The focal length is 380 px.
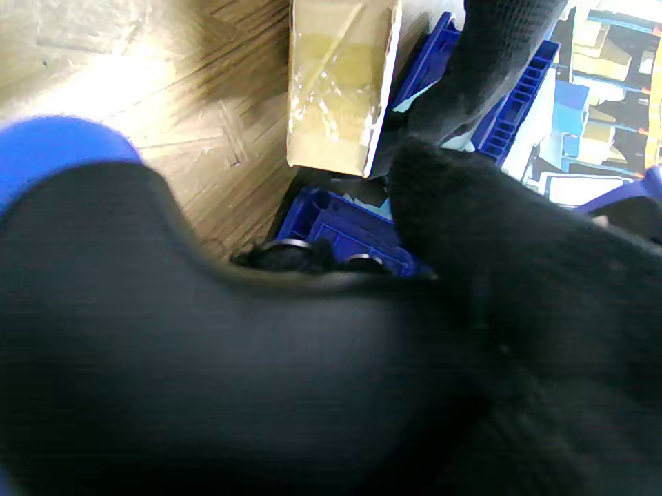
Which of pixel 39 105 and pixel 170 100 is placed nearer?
pixel 39 105

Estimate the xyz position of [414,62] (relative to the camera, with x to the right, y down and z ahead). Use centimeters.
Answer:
(9.5, -21.2, 42.8)

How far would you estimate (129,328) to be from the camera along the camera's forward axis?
6.3cm

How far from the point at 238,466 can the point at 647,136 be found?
958 mm

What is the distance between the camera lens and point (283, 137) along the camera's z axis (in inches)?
11.02

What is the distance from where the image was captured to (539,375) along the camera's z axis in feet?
0.223

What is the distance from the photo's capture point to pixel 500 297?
0.239 ft

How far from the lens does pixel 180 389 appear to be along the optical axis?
0.201ft

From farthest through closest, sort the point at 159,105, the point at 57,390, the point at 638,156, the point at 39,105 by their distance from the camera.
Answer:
the point at 638,156 → the point at 159,105 → the point at 39,105 → the point at 57,390

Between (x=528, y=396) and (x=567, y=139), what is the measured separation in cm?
85.1

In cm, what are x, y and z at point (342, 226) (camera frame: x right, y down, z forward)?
(0.9, -1.8, 30.4)

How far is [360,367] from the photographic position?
2.65 inches

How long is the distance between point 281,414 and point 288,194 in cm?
27.9

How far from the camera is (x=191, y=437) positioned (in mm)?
60

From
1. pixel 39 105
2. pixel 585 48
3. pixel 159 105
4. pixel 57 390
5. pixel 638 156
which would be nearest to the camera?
pixel 57 390

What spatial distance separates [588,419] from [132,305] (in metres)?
0.078

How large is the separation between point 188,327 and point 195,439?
0.70 inches

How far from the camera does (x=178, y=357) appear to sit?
0.205ft

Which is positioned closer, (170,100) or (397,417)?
(397,417)

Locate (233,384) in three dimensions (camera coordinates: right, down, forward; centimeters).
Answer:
(-1.6, 2.3, 6.3)

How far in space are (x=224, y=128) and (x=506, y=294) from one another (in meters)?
0.193

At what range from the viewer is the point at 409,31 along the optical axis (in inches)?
15.67

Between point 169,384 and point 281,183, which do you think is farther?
point 281,183
